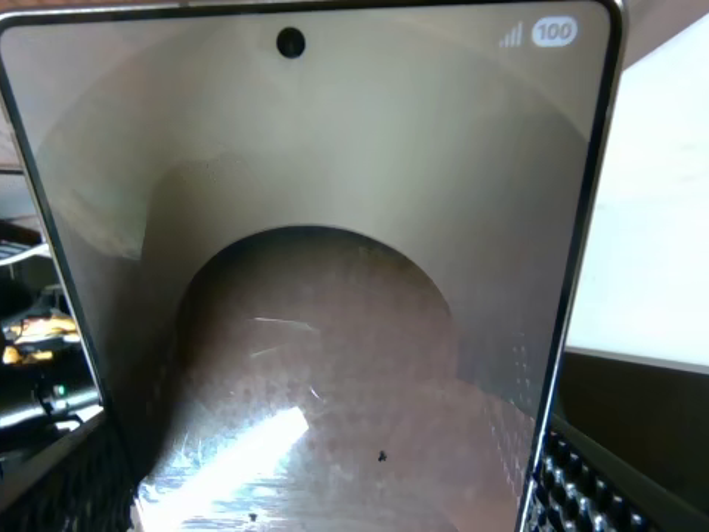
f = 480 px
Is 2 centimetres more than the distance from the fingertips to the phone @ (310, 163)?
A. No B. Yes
A
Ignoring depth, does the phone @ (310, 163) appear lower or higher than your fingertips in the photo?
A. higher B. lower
A
